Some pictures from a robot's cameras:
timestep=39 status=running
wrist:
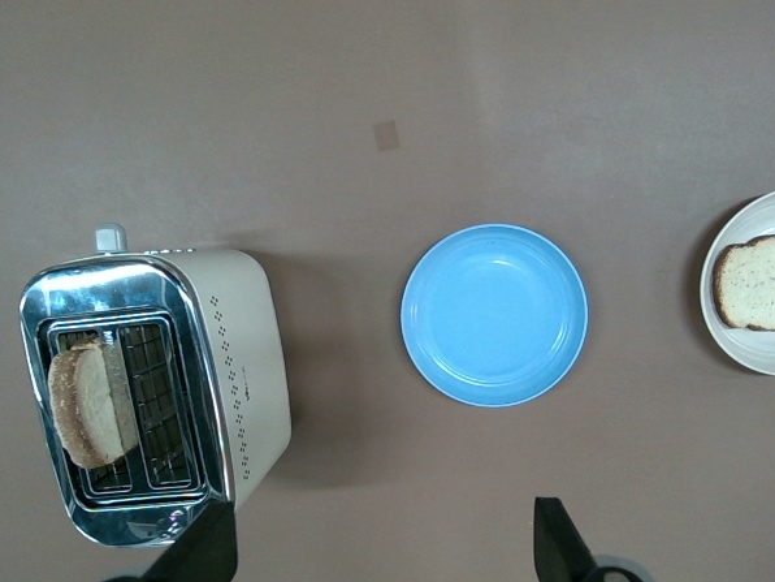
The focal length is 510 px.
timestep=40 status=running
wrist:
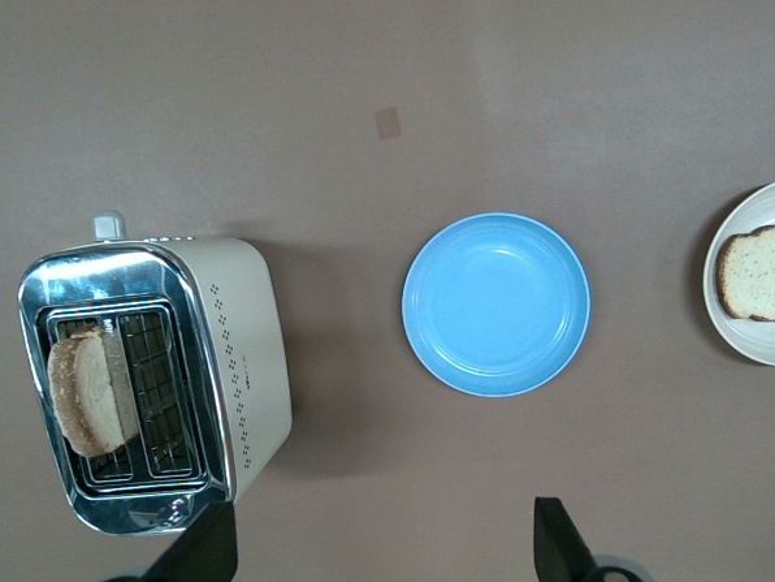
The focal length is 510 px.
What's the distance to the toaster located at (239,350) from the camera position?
45.2 centimeters
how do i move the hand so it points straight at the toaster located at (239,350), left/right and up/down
left: 15.2 centimeters / up: 0.8 centimeters
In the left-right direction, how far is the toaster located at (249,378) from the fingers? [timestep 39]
left: 15.0 centimeters
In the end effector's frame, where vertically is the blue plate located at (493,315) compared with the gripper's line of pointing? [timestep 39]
up: 3.0 centimeters
